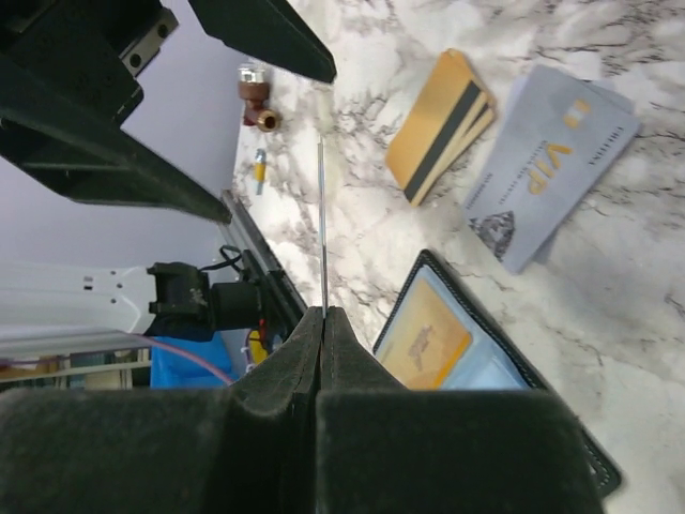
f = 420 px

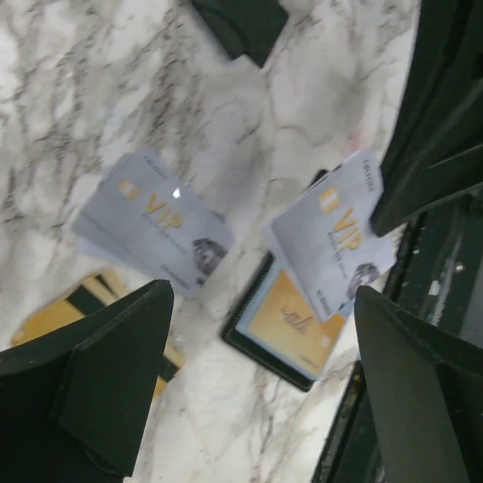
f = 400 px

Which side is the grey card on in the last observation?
left
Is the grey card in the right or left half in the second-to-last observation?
right
